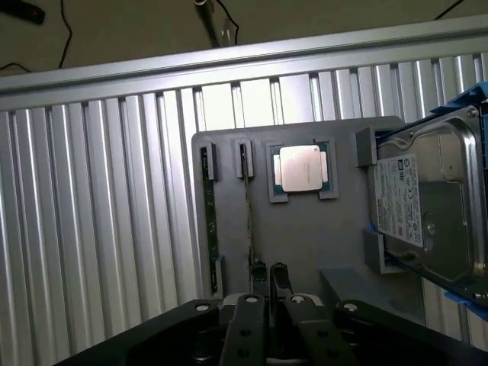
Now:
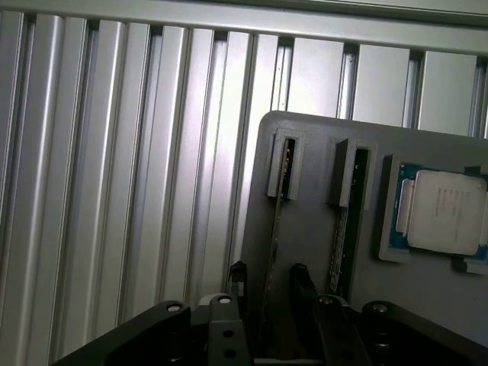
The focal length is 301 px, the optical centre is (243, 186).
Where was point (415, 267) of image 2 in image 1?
[296, 203]
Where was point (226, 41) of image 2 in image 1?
[163, 98]
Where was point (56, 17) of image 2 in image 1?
[63, 106]
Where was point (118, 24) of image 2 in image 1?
[99, 102]
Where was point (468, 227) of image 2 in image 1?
[314, 173]
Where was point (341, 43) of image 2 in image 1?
[229, 84]
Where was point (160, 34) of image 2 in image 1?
[125, 101]
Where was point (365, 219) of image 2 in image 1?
[262, 182]
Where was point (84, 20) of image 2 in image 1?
[79, 104]
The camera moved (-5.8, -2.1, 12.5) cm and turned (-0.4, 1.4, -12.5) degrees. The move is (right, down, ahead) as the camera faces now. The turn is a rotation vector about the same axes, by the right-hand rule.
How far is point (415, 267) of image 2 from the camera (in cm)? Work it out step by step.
Same point in image 1: (296, 203)
Lens distortion: small
Without the rotation = (296, 203) rotated by (0.4, -1.4, 12.5) degrees = (284, 211)
Shift in x = 284 - 415 = -131 px
Pixels from centre = 284 - 243 = 41 px
Depth = (focal length * move right - pixels from centre * move ahead) / shift = (301 * (-5.8) - 41 * 12.5) / (-131) = (-1745.8 - 512.5) / (-131) = -2258.3 / (-131) = 17.2 cm
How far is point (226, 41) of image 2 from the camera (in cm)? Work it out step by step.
Same point in image 1: (163, 98)
Lens distortion: small
Without the rotation = (163, 98) rotated by (0.4, -1.4, 12.5) degrees = (176, 79)
Shift in x = 176 - 226 = -50 px
Pixels from centre = 176 - 243 = -67 px
Depth = (focal length * move right - pixels from centre * move ahead) / shift = (301 * (-5.8) - (-67) * 12.5) / (-50) = (-1745.8 - (-837.5)) / (-50) = -908.3 / (-50) = 18.2 cm
